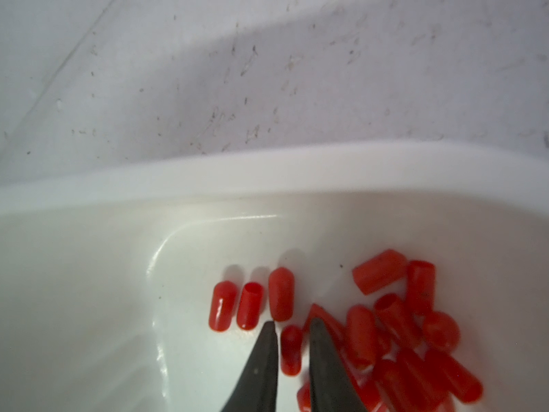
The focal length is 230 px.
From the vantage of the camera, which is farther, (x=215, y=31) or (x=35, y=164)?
(x=35, y=164)

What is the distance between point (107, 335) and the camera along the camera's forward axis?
10.7 centimetres

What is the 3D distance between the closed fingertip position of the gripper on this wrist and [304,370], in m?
0.02

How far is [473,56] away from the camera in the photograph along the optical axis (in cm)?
7.6

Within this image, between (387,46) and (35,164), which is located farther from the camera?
(35,164)

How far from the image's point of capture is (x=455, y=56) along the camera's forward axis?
0.254 ft

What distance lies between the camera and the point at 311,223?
94 mm

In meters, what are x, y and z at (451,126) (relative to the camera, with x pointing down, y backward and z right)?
(-0.027, -0.080, 0.066)

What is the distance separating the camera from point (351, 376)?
0.09m

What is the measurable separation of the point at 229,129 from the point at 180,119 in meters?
0.03

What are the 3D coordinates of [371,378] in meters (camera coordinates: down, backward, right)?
(0.064, -0.090, 0.039)

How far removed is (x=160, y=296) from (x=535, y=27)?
0.18 metres

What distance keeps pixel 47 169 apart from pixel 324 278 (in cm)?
15.4

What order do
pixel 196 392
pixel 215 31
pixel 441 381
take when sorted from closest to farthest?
pixel 441 381
pixel 215 31
pixel 196 392

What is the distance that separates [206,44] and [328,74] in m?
0.06

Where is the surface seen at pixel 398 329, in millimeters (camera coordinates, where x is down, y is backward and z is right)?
(42, -83, 46)

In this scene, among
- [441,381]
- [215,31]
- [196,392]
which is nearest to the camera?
[441,381]

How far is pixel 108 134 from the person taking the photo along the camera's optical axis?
12.0 cm

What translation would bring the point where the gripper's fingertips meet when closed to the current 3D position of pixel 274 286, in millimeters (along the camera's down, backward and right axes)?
(-17, -2, -7)

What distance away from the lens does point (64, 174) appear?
0.13m

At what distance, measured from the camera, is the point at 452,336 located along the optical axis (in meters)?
0.08

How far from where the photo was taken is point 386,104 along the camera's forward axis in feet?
0.28

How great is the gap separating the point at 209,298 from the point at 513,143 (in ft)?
0.45

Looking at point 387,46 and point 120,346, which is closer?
point 387,46

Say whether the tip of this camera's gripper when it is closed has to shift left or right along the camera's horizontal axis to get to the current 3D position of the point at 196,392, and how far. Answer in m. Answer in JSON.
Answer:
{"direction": "left", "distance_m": 0.046}

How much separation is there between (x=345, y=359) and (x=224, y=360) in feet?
0.19

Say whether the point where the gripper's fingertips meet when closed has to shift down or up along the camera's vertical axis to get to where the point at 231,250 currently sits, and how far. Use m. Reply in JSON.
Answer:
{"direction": "up", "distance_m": 0.030}
